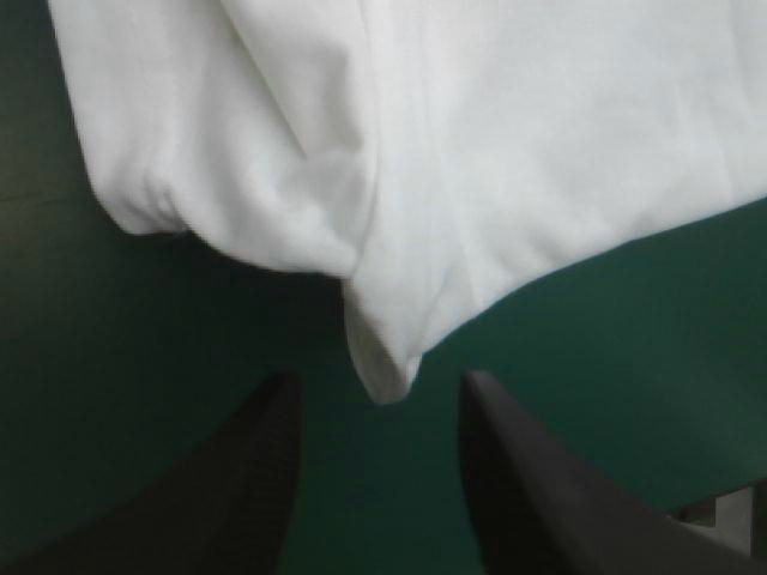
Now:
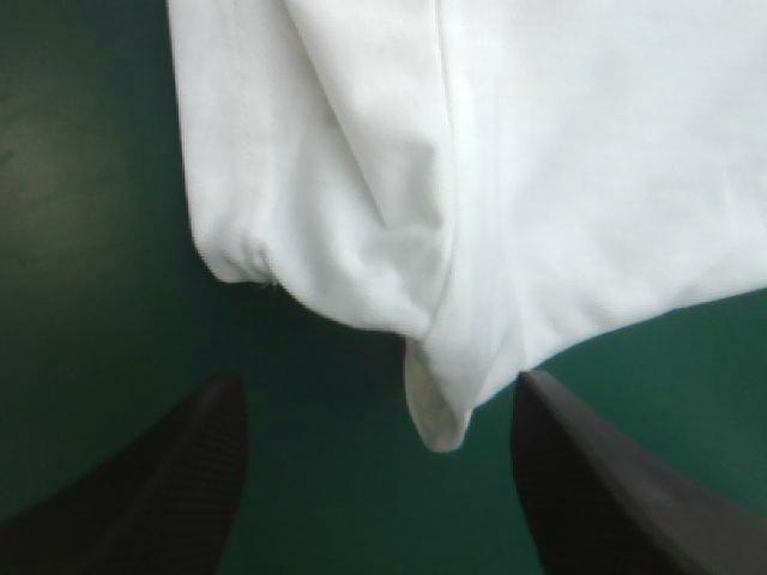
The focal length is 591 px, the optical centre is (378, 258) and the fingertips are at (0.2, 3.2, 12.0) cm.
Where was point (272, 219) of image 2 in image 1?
[177, 157]
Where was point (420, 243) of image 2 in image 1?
[341, 169]
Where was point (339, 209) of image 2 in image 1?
[251, 138]
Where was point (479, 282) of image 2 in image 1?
[411, 209]
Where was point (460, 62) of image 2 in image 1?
out of view
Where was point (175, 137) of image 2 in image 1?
[57, 66]
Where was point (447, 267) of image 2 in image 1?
[372, 192]
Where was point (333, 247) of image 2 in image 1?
[246, 182]
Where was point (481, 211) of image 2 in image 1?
[408, 127]
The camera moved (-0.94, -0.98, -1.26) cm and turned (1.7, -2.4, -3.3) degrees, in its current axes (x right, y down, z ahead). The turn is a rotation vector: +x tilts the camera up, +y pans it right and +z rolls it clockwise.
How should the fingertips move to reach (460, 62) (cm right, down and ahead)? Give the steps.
In image 1: out of view, so can't triangulate
Depth ≈ 14.3 cm
Right of the camera = (x - centre x) · depth / focal length = (460 - 378) · 14.3 / 591 = 2.0 cm
Down from the camera = (y - centre y) · depth / focal length = (62 - 258) · 14.3 / 591 = -4.7 cm
Offset = (right, down, depth) - fingertips = (2.0, -4.7, 14.3) - (0.2, 3.2, 12.0) = (1.8, -7.9, 2.3) cm
Is that point where the fingertips would close? no
